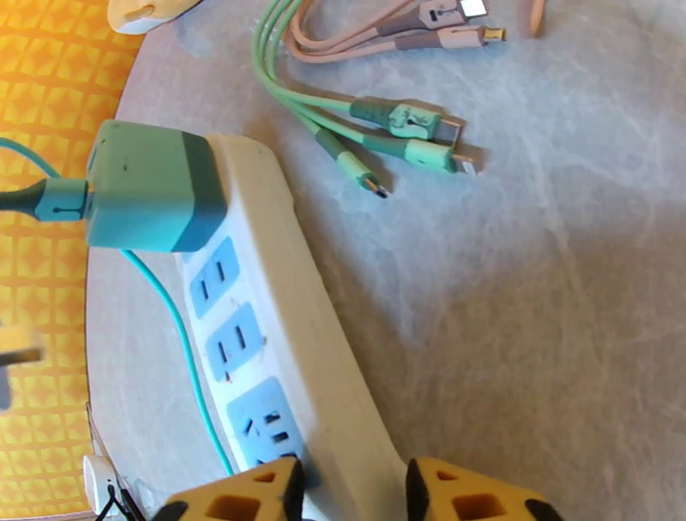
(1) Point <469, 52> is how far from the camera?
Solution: Maybe 0.092 meters.
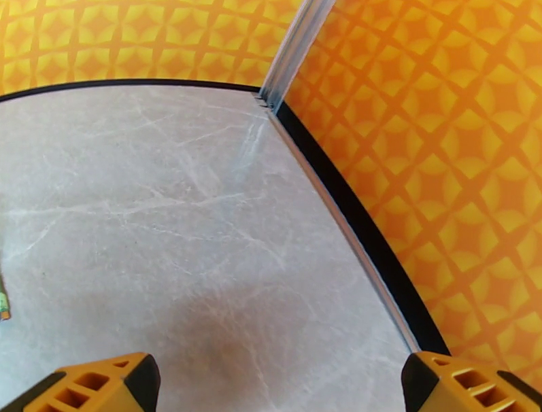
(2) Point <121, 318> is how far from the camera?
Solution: Maybe 0.173 meters.
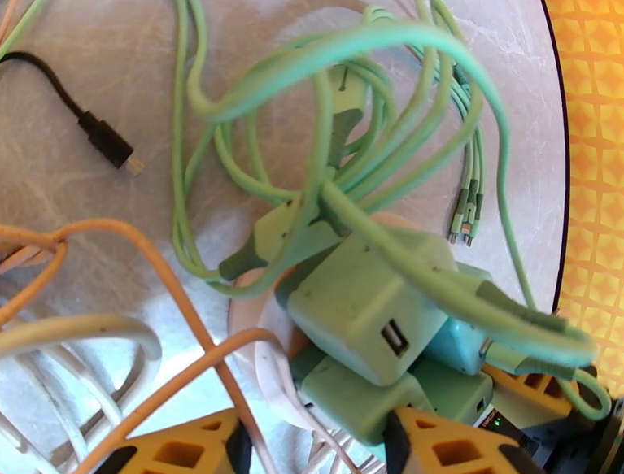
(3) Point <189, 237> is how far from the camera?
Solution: Maybe 0.118 meters.
